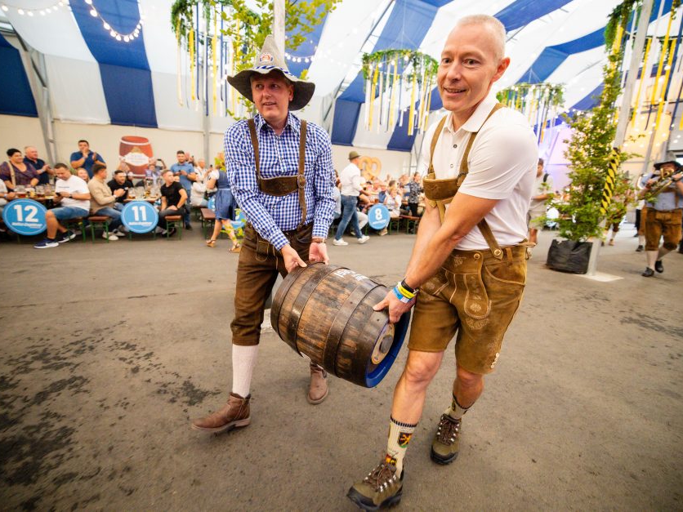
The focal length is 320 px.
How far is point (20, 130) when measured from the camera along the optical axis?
10583mm

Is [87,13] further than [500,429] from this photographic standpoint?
Yes

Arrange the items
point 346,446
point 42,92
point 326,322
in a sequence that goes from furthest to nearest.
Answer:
point 42,92 > point 346,446 > point 326,322

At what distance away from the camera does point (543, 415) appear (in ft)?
7.29

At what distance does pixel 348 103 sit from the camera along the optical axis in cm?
1489

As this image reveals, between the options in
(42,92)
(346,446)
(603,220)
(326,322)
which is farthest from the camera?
(42,92)

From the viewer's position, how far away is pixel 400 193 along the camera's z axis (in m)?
11.4

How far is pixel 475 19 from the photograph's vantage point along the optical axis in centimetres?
131

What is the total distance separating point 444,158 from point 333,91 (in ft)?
46.7

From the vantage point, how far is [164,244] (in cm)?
692

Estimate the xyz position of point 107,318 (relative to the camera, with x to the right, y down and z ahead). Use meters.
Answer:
(-2.39, 0.64, 3.37)

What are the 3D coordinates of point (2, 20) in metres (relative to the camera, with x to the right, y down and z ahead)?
(-9.28, -6.48, 9.08)

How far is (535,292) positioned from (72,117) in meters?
14.5

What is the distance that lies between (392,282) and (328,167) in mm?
3139

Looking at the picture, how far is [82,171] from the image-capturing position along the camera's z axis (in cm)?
706

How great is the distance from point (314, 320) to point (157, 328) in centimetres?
238

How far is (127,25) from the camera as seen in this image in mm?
9319

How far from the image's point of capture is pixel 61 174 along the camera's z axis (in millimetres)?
6325

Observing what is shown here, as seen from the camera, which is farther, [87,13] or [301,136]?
[87,13]

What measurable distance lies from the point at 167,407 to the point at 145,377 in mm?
448

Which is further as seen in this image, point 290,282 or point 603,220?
point 603,220

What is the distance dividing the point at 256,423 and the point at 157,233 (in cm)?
738

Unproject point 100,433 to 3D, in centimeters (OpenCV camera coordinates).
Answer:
(-141, 104, 193)
